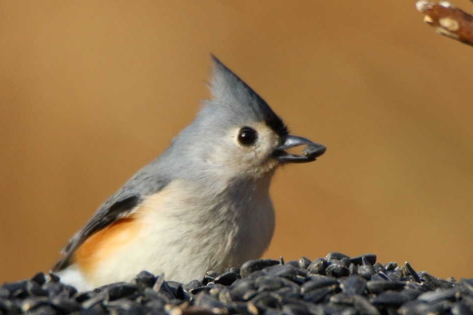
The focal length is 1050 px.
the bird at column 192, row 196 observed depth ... 28.5 cm
